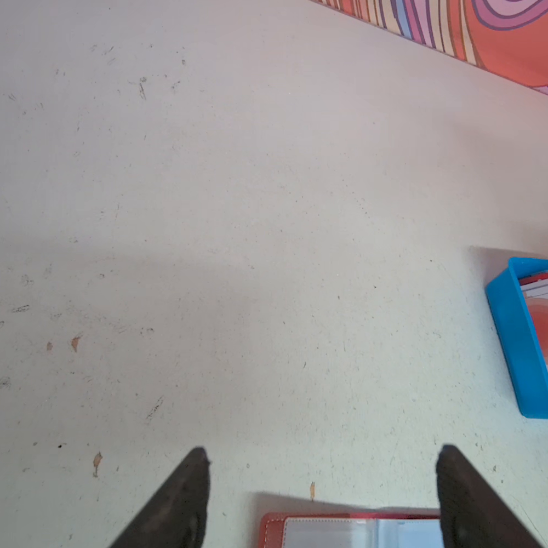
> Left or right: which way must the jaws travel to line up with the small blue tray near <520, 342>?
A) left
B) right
B
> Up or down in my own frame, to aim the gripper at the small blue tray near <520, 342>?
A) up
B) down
B
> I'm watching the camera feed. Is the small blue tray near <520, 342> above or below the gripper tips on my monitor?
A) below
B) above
B
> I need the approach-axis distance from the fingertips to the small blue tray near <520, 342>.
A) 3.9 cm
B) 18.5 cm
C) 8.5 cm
B
